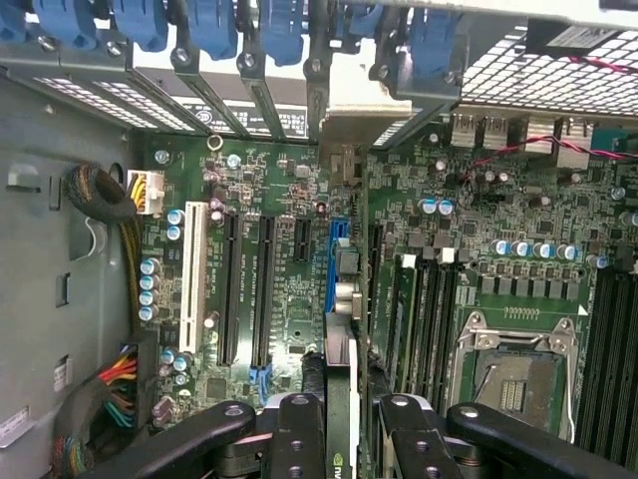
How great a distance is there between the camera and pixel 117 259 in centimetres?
21.8

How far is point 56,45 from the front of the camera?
116mm

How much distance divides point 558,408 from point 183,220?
0.839 ft

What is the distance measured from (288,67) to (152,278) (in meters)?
0.155

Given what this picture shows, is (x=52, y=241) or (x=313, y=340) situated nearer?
(x=52, y=241)

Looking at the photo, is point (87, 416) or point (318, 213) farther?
point (318, 213)

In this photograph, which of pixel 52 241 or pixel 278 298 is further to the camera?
pixel 278 298

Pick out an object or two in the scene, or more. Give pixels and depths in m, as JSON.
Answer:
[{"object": "thin green-board gpu", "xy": [339, 369], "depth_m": 0.132}]

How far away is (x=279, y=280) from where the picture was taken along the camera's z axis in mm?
234

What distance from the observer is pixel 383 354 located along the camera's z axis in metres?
0.236

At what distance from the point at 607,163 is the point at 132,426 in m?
0.312

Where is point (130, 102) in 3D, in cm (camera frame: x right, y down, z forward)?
(-7.6, -5.7, 15.8)

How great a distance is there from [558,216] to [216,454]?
0.230 meters

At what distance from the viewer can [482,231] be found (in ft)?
0.764

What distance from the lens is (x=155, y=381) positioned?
0.227m

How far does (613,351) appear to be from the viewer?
23.7 centimetres

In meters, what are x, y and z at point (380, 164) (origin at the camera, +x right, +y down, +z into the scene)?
(0.036, -0.047, 0.229)

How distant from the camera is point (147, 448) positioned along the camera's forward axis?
8.2 centimetres
